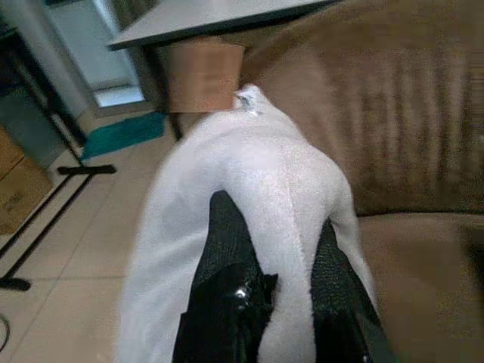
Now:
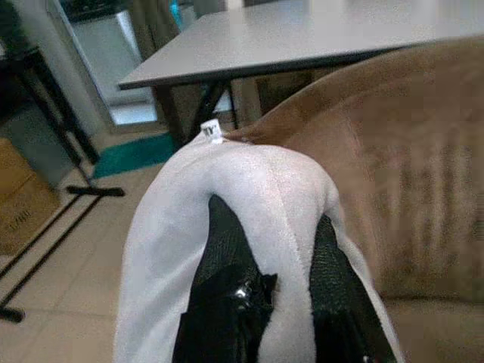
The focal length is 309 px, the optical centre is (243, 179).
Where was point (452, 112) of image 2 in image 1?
[399, 41]
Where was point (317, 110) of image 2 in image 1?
[287, 48]
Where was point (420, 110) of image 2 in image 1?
[374, 42]
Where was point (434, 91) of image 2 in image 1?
[384, 25]
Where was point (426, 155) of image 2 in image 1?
[380, 80]
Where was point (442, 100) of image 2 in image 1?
[390, 32]
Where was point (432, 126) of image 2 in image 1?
[383, 55]
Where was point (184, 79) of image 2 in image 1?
[169, 37]
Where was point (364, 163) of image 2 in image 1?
[330, 91]
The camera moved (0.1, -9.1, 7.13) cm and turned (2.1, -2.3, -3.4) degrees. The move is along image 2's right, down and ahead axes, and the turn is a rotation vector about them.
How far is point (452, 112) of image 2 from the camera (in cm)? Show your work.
In image 1: (399, 41)
Lens distortion: small
Without the rotation = (399, 41) rotated by (-2.1, 2.3, 3.4) degrees = (420, 61)
Disparity in y = 61 − 112 = -51 px
Pixels from centre = 61 − 179 = -118 px
Depth = (focal length × move down − pixels from centre × move ahead) / disparity = (309 × (-9.1) − (-118) × 7.13) / (-51) = (-2811.9 − (-841.34)) / (-51) = -1970.56 / (-51) = 38.6 cm
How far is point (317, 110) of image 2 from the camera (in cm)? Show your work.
In image 1: (287, 48)
Lens distortion: small
Without the rotation = (287, 48) rotated by (-2.1, 2.3, 3.4) degrees = (306, 63)
Disparity in y = 63 − 110 = -47 px
Pixels from centre = 63 − 179 = -116 px
Depth = (focal length × move down − pixels from centre × move ahead) / disparity = (309 × (-9.1) − (-116) × 7.13) / (-47) = (-2811.9 − (-827.08)) / (-47) = -1984.82 / (-47) = 42.2 cm
